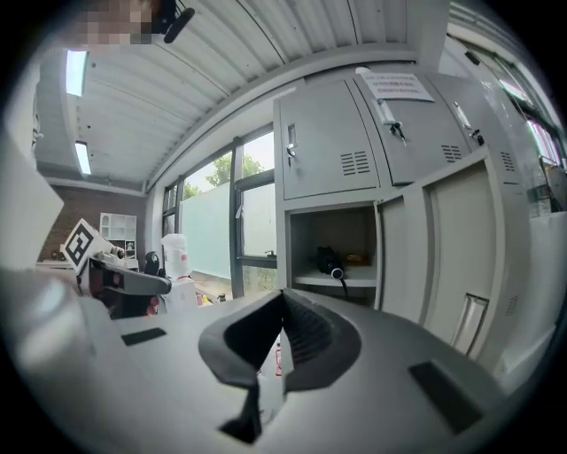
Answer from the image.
What depth would a depth sensor at the camera report for the point at x=258, y=146? No need to be exact. Say it as you would aloud.
Five feet.
Is it the point at x=271, y=192 or the point at x=219, y=254 that's farther from the camera?
The point at x=219, y=254.
Please compare the point at x=233, y=200 and the point at x=183, y=214 and say which is nearer to the camera.
The point at x=233, y=200.
What's the spatial distance between the point at x=258, y=146 and the point at x=183, y=214? No need to be exact. Say it as you would aloud.
Six feet.
Need depth of the point at x=236, y=152 from the camera. No need to be exact. Say it as you would aloud.
Five feet.
Please determine how far apart the point at x=236, y=152 and the point at x=219, y=254 are. No need to be exact. Say it as you would aloud.
Four feet.
Could you work out the distance between the point at x=271, y=192 and the point at x=384, y=257? No need to be exact. Say it as you would aloud.
Four feet.
